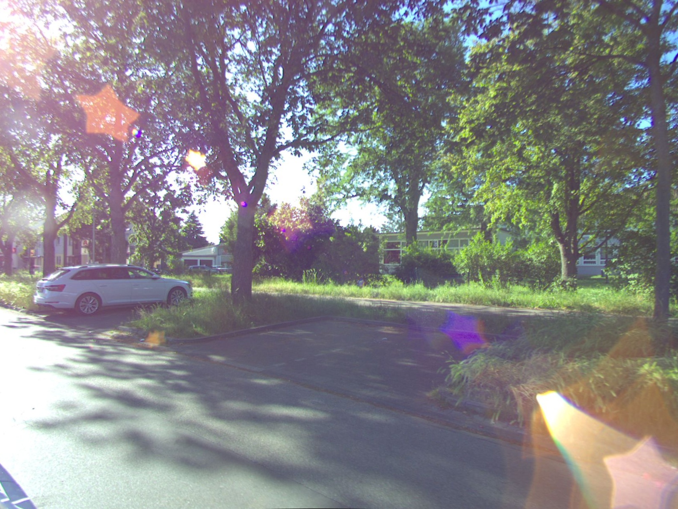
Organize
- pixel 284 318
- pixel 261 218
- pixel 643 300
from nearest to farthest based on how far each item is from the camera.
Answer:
pixel 284 318 < pixel 643 300 < pixel 261 218

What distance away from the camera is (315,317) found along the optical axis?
1091 centimetres

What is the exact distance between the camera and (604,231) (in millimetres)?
15534

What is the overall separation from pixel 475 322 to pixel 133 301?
34.0ft

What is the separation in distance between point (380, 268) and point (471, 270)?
443 centimetres

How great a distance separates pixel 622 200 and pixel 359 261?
10.2 m

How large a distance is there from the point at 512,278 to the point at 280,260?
12.2 meters

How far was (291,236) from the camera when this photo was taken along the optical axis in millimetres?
22301

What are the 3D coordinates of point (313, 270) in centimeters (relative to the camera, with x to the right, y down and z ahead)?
(-129, 77, 2145)

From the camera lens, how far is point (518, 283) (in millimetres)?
15766

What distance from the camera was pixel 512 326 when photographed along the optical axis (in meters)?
8.84

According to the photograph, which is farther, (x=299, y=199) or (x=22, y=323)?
(x=299, y=199)

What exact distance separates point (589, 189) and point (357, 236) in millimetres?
9467

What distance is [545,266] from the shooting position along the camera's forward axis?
50.7ft

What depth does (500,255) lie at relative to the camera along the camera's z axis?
16156 mm

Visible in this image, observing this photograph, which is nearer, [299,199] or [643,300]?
[643,300]

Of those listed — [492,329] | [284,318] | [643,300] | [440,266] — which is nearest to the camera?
[492,329]

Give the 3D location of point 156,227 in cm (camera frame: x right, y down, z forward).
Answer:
(-1556, -220, 3548)

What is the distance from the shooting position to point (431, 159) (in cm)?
823

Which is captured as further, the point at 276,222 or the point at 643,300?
the point at 276,222

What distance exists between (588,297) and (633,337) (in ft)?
29.5

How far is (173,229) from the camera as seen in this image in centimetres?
3506

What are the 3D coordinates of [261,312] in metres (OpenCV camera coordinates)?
(-1.90, 1.39, 10.32)
